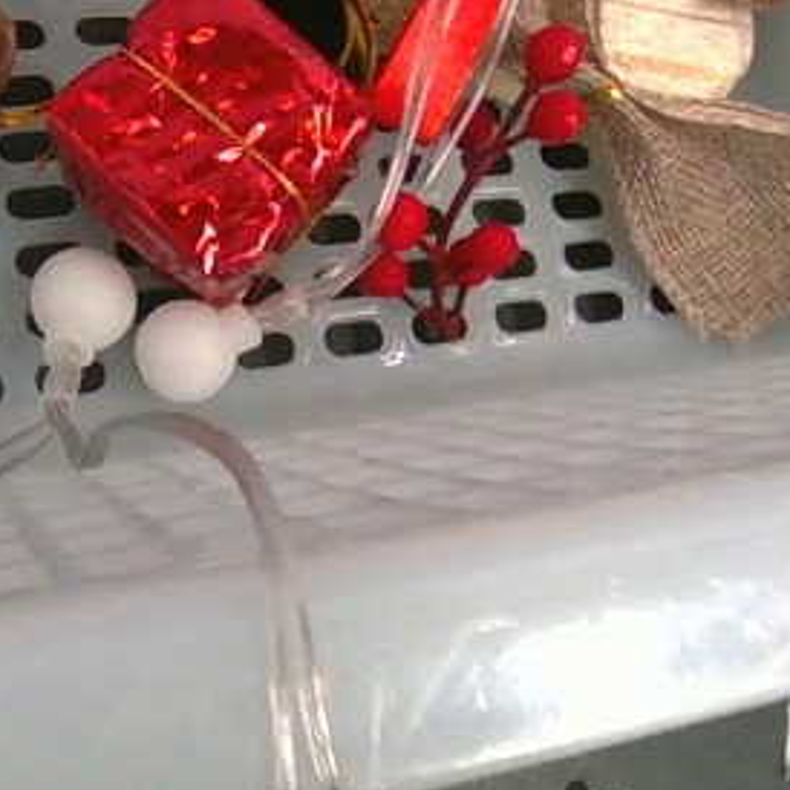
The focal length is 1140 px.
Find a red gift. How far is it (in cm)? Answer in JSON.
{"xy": [217, 134], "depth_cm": 14.9}
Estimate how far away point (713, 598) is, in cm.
8.4
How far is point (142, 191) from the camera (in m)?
0.15
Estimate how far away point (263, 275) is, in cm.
16.7
